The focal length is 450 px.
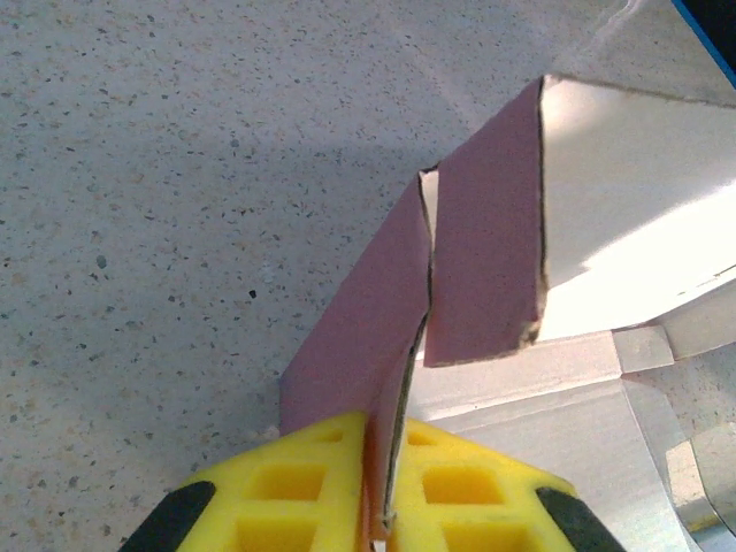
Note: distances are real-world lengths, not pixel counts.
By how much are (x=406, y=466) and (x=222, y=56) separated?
0.24m

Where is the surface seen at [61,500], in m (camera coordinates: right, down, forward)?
(-0.095, 0.070, 0.138)

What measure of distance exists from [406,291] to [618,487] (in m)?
0.19

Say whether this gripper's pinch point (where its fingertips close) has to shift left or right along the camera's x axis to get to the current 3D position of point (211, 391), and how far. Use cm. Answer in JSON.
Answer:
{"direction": "left", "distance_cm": 6.0}

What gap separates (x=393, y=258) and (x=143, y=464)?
4.77 inches

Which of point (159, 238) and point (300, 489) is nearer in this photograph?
point (300, 489)

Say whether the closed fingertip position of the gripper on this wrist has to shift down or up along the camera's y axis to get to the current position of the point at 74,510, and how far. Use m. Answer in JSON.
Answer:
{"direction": "down", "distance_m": 0.039}

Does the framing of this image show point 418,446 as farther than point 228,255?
No

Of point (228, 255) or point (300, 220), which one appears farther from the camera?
point (300, 220)

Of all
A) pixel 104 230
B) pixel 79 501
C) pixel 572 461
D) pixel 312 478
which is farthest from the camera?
pixel 572 461

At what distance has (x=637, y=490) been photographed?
213 mm

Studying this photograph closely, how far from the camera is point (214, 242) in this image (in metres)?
0.19

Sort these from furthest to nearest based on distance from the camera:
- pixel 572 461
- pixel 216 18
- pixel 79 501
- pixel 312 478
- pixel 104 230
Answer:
pixel 216 18
pixel 572 461
pixel 104 230
pixel 79 501
pixel 312 478

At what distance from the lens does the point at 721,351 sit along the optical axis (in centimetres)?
30.9

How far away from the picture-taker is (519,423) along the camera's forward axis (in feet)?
0.66

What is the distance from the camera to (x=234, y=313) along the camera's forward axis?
185 millimetres

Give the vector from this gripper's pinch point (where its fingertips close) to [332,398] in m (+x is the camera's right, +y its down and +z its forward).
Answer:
(-0.010, -0.002, 0.023)

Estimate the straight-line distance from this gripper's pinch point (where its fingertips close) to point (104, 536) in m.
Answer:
0.11

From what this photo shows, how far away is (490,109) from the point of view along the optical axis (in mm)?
321

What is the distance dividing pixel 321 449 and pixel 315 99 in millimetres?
223

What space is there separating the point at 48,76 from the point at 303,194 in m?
0.12

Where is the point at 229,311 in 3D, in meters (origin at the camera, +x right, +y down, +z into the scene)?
(-0.057, 0.015, 0.184)

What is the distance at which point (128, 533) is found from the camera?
141 mm

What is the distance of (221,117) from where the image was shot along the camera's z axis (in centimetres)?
22.3

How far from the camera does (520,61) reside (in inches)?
14.50

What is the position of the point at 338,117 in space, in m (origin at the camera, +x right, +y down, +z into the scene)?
(-0.017, -0.090, 0.256)

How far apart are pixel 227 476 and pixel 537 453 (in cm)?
17.8
